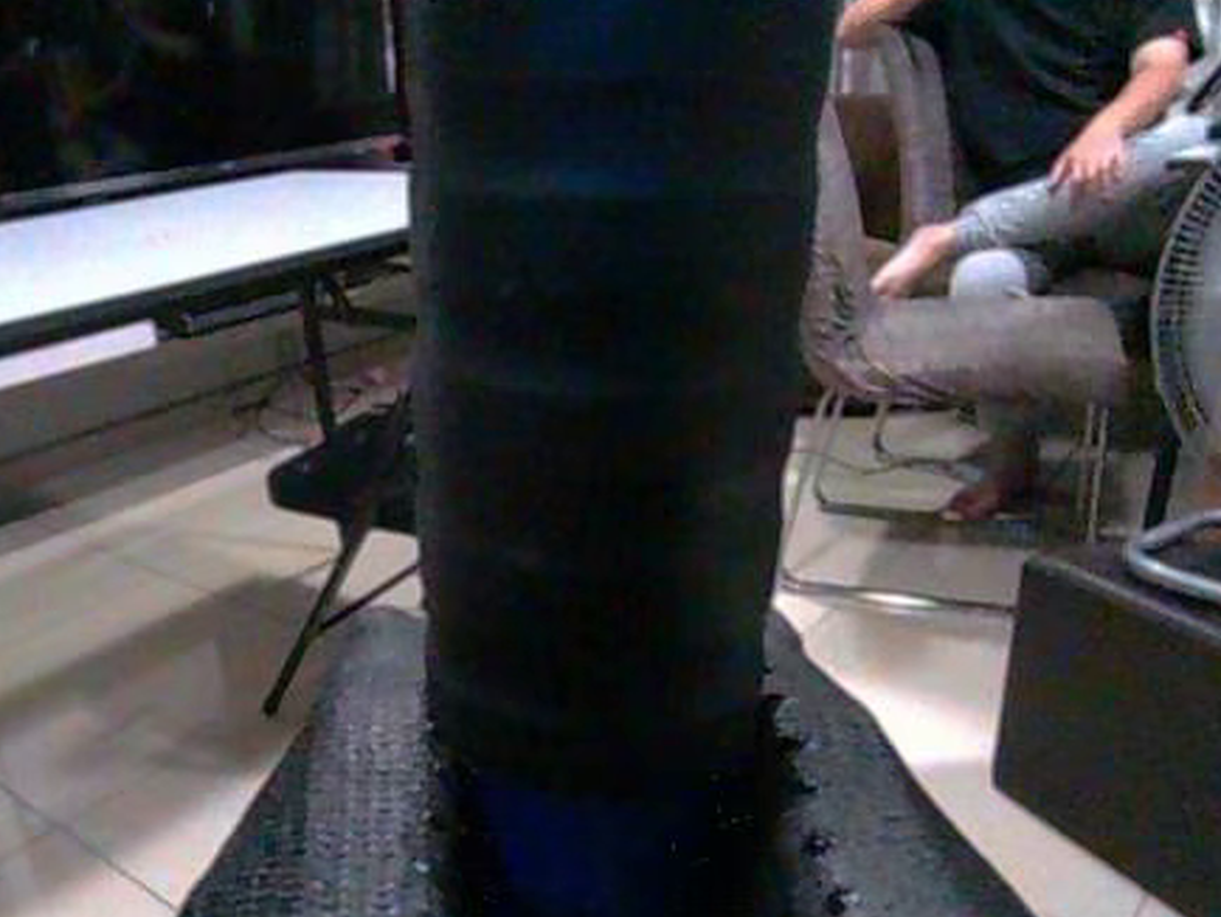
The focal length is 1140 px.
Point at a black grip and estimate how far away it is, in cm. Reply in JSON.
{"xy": [550, 558], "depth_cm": 6.2}
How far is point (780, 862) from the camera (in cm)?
6.8
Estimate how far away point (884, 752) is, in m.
0.074
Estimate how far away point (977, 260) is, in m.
1.853
